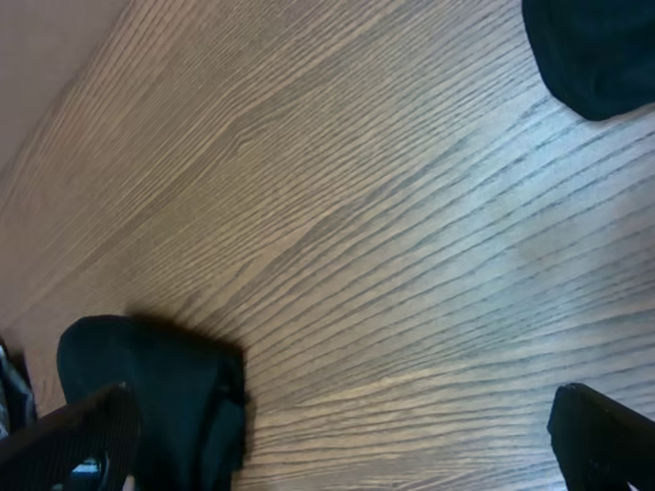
Q1. What's the left-right and up-down distance between where the gripper is pointing and the black garment at [625, 52] (cm)?
A1. right: 12.1, up: 6.8

Q2. Estimate the distance between the camera and the black garment at [625, 52]. Measure in cm. Number only.
A2. 18.9

